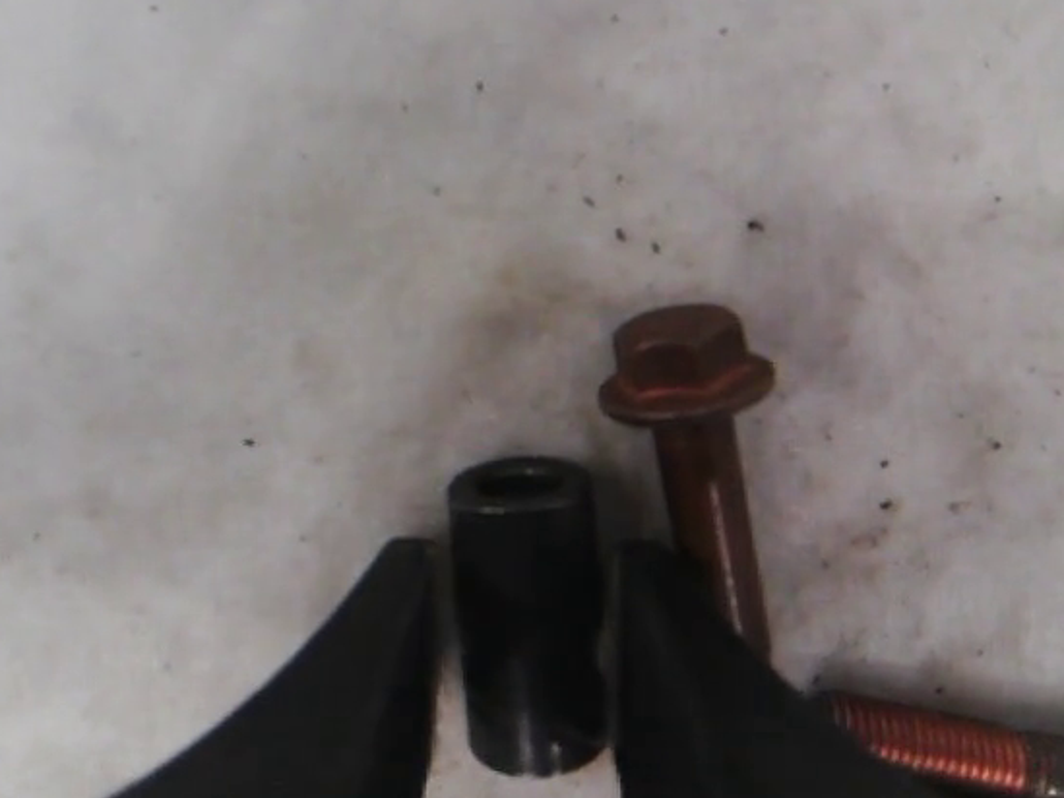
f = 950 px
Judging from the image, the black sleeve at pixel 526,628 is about 3.7 centimeters long.
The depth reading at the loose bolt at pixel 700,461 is 11.1 centimeters.
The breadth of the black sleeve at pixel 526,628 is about 1.7 centimeters.
